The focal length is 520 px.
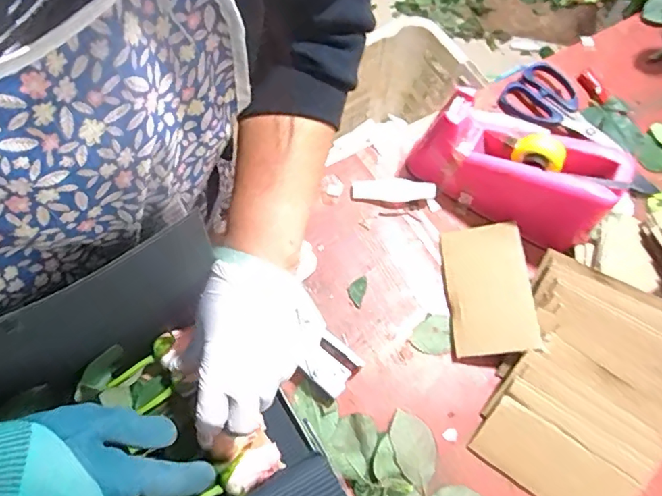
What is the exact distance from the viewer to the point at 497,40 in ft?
5.616

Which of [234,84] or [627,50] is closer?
[234,84]

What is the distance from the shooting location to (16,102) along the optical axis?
196 millimetres

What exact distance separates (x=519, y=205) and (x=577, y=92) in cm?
22.0

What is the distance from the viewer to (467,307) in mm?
542

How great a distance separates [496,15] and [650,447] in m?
1.621

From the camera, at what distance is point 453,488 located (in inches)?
18.84

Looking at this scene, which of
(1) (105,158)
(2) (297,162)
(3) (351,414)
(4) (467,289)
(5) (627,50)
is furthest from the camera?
(5) (627,50)

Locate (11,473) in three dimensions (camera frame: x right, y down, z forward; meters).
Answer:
(-0.184, 0.130, 0.282)

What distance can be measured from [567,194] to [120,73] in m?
0.429

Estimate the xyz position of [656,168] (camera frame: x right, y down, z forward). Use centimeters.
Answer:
(38.4, -9.3, 64.2)

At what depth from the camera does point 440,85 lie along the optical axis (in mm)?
1357

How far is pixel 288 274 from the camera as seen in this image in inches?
15.18

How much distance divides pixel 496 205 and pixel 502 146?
61mm

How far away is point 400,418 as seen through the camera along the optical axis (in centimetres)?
49.9

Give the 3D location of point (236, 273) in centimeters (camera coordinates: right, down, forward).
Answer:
(-7.0, 1.9, 37.5)

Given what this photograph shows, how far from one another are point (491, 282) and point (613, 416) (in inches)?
6.38

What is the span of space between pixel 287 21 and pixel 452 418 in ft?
1.260

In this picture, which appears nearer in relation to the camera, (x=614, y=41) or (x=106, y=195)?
(x=106, y=195)

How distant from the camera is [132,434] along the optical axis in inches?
13.16

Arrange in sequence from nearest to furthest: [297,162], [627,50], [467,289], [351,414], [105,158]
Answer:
[105,158]
[297,162]
[351,414]
[467,289]
[627,50]

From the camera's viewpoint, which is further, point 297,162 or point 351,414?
point 351,414

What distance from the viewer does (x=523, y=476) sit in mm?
487
